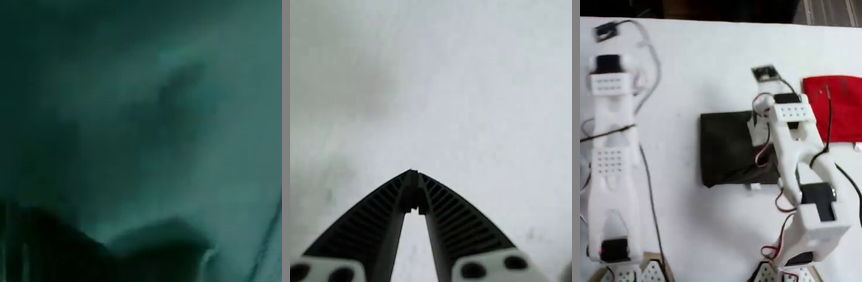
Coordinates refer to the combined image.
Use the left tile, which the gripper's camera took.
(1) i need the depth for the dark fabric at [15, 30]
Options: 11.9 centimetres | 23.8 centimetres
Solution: 11.9 centimetres
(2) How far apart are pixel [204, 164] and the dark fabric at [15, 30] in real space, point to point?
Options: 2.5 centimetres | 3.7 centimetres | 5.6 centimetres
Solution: 5.6 centimetres
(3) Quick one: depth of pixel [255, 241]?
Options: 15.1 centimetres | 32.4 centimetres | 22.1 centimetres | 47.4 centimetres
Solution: 15.1 centimetres
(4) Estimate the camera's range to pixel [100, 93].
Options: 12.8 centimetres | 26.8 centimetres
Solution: 12.8 centimetres
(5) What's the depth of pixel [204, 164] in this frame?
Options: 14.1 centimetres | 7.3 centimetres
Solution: 14.1 centimetres
